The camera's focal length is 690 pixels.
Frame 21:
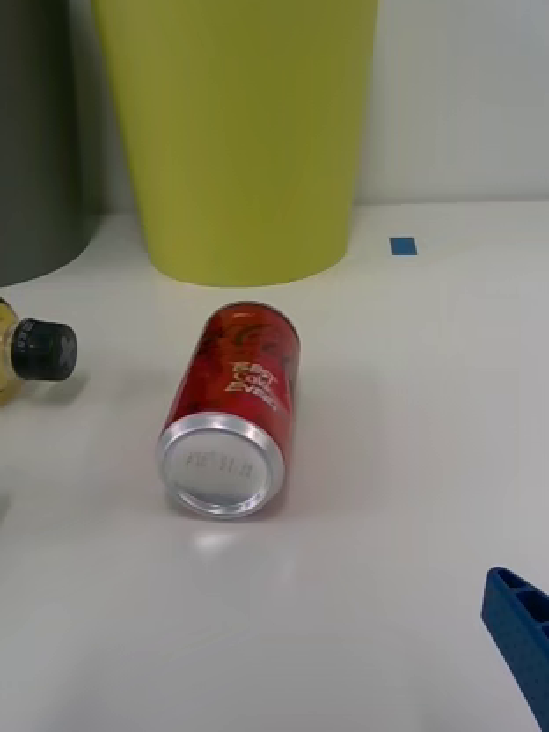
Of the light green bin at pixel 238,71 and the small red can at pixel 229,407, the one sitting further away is the light green bin.
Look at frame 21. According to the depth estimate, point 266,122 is 43.1 cm from the camera.
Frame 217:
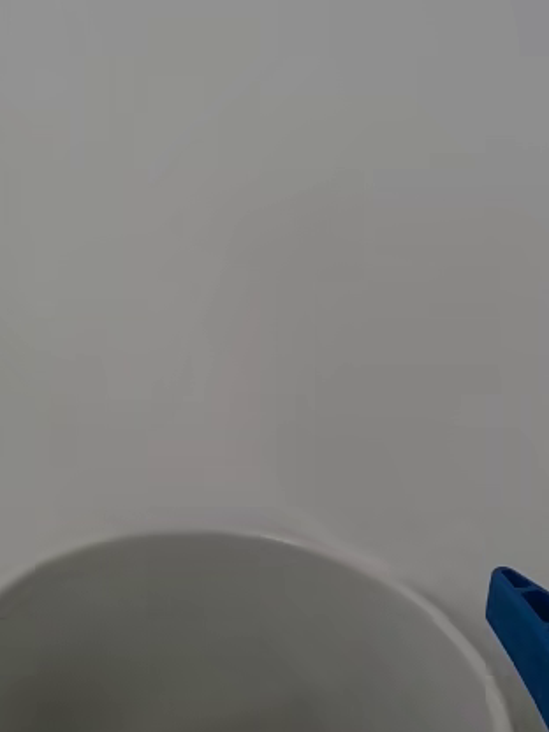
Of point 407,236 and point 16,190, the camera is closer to point 407,236.
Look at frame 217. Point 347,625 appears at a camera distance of 31.4 cm.
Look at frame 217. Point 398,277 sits 28.6 cm from the camera.
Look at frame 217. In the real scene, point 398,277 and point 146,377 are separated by 15.6 cm, point to point.
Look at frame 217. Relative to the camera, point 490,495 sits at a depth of 27.6 cm.
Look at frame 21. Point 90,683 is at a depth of 22.1 cm.
